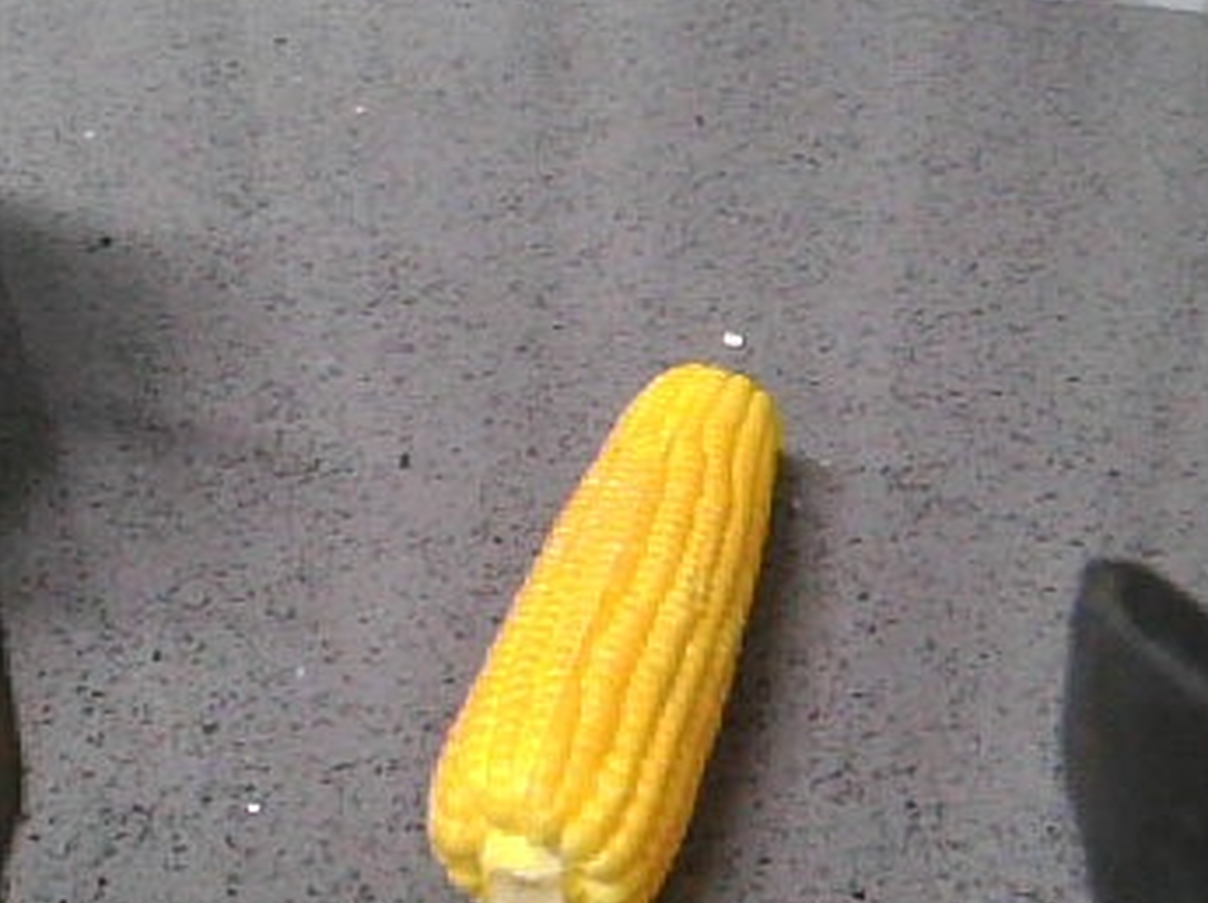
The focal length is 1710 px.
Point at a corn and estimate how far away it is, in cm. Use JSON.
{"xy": [614, 645], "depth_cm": 35.4}
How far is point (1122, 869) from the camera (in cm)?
9.6
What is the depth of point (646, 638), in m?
0.358
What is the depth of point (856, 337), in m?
0.512
